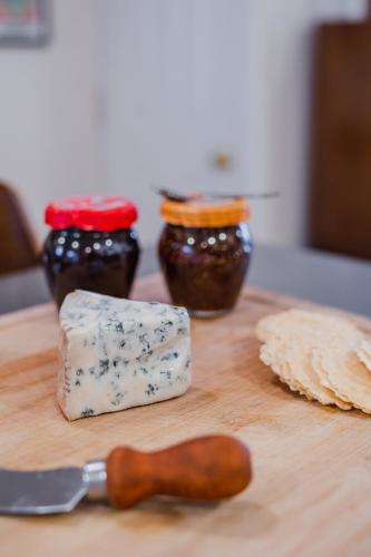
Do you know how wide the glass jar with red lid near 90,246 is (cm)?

7.1 cm.

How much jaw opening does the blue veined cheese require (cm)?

8.5 cm.

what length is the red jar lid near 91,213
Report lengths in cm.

7.0 cm.

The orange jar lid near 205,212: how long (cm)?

6.8 cm.

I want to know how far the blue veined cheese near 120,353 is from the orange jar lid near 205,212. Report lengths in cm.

18.3 cm.

